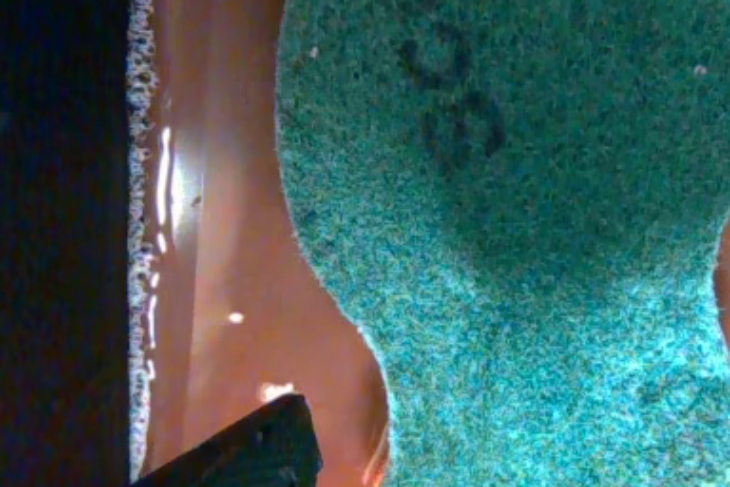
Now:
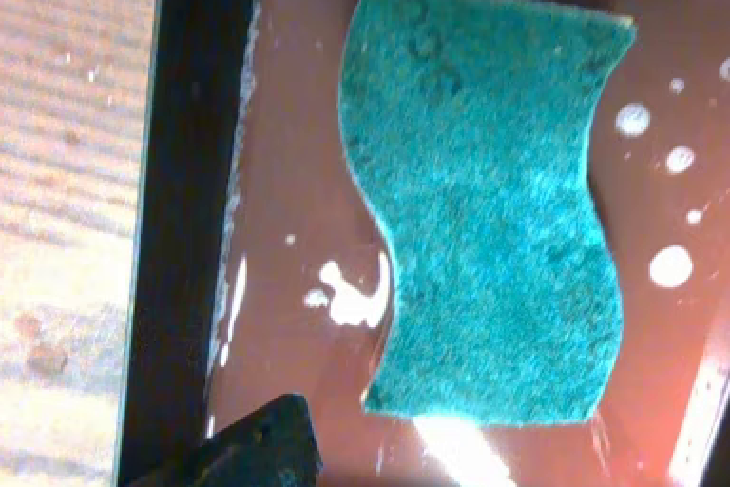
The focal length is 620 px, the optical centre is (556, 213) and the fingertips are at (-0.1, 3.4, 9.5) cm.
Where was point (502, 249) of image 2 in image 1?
[564, 399]
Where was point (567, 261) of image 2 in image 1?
[667, 403]
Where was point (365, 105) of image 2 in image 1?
[324, 158]
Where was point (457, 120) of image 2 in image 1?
[494, 200]
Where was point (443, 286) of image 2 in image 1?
[465, 445]
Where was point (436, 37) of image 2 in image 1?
[456, 39]
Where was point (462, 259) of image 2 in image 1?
[497, 415]
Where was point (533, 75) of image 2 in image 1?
[645, 117]
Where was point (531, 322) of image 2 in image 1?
out of view
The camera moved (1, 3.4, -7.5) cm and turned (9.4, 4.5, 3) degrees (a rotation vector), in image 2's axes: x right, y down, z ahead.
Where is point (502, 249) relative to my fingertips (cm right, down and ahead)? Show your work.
Match in image 1: (564, 399)
Lens distortion: small
Corrected for the turn = (564, 399) rotated by (-9.4, -4.5, -3) degrees = (527, 518)
Disparity in y = 518 - 249 = 269 px
Pixels from centre = 518 - 213 = 305 px
Depth = (focal length × move down - pixels from centre × move ahead) / disparity = (620 × 3.4 - 305 × (-7.5)) / 269 = (2108 - (-2287.5)) / 269 = 4395.5 / 269 = 16.3 cm
Right of the camera = (x - centre x) × depth / focal length = (502 - 556) × 16.3 / 620 = -1.4 cm
Down from the camera = (y - centre y) × depth / focal length = (249 - 213) × 16.3 / 620 = 0.9 cm
From the fingertips = (right, down, depth) - fingertips = (-1.4, 0.9, 16.3) - (-0.1, 3.4, 9.5) = (-1.3, -2.5, 6.8) cm
Between the fingers? no
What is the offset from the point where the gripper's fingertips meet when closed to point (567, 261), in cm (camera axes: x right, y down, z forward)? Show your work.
Match in image 1: (667, 403)
Lens distortion: small
Corrected for the turn = (667, 403) rotated by (-9.4, -4.5, -3) degrees = (636, 513)
Disparity in y = 513 - 261 = 252 px
Pixels from centre = 513 - 213 = 300 px
Depth = (focal length × move down - pixels from centre × move ahead) / disparity = (620 × 3.4 - 300 × (-7.5)) / 252 = (2108 - (-2250)) / 252 = 4358 / 252 = 17.3 cm
Right of the camera = (x - centre x) × depth / focal length = (567 - 556) × 17.3 / 620 = 0.3 cm
Down from the camera = (y - centre y) × depth / focal length = (261 - 213) × 17.3 / 620 = 1.3 cm
From the fingertips = (right, down, depth) - fingertips = (0.3, 1.3, 17.3) - (-0.1, 3.4, 9.5) = (0.4, -2.1, 7.8) cm
Between the fingers? no
